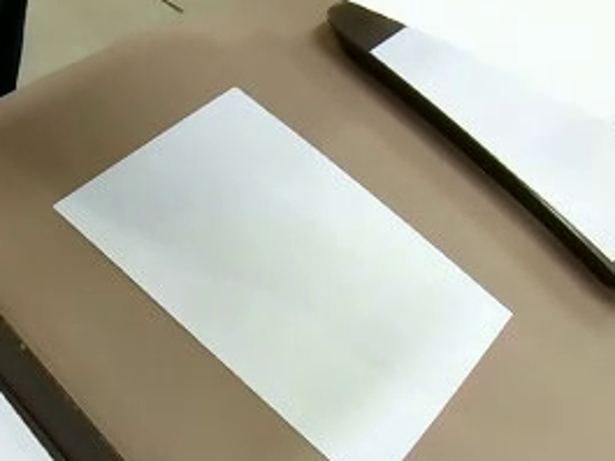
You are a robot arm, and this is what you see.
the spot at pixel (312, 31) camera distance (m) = 0.787
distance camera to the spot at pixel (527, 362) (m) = 0.634
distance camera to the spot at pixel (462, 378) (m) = 0.603
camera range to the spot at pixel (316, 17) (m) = 0.806
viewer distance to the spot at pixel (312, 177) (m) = 0.670
